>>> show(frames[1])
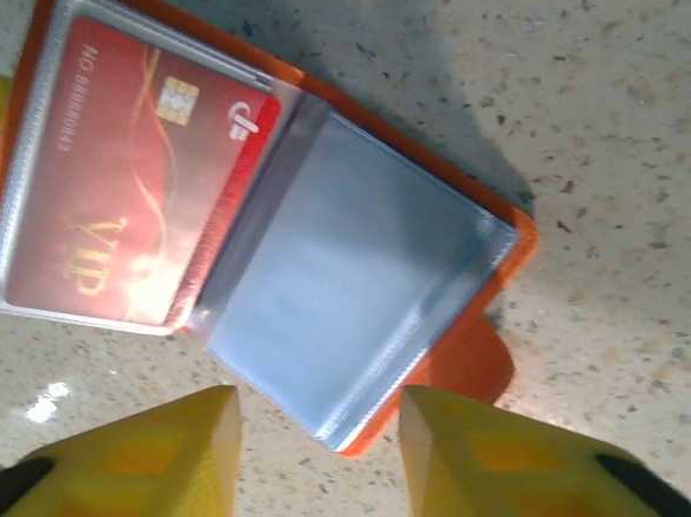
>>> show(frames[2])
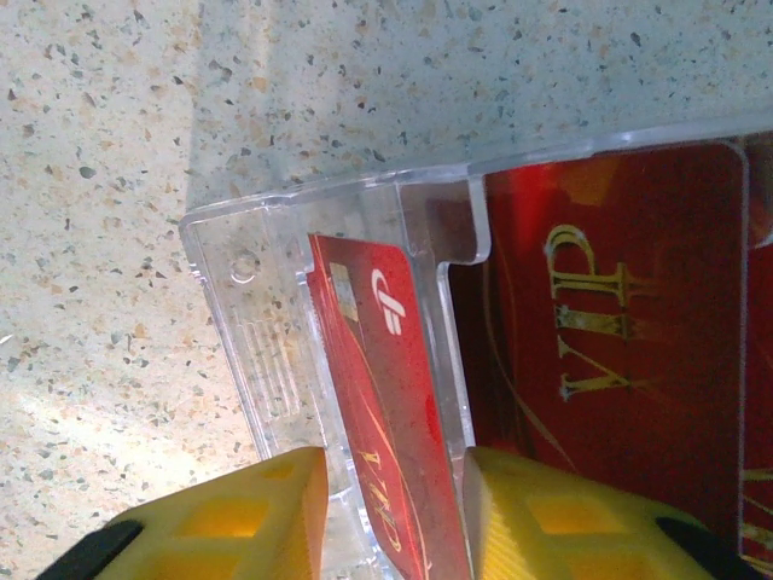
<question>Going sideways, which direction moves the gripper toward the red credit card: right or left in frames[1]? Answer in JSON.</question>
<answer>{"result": "left"}</answer>
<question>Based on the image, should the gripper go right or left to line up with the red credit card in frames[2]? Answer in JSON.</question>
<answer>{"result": "right"}</answer>
